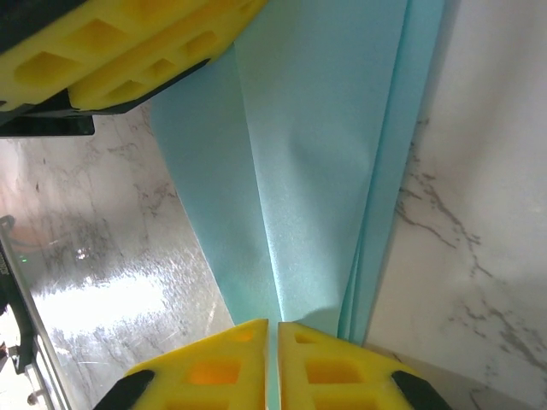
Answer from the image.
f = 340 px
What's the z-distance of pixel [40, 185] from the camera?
About 9.4 inches

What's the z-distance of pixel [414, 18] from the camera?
About 2.5 inches

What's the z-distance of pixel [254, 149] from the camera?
About 3.8 inches

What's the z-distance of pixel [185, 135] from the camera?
About 4.5 inches

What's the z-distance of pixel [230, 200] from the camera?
About 4.2 inches

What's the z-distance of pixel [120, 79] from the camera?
About 3.1 inches

